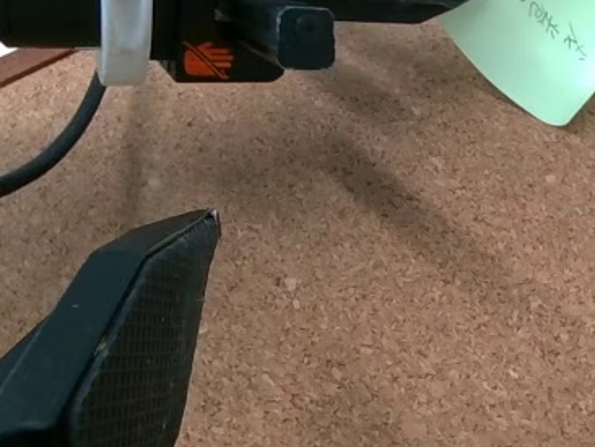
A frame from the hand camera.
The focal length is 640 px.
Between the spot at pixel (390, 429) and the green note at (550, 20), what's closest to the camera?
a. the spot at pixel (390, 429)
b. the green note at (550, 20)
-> a
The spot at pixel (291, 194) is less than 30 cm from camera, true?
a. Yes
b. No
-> a
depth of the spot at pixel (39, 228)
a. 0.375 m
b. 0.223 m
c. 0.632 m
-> b
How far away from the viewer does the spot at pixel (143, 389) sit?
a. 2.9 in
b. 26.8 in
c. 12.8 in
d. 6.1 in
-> a
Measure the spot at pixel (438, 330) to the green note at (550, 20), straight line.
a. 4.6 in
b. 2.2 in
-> a
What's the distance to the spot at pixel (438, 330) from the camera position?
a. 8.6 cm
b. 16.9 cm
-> b
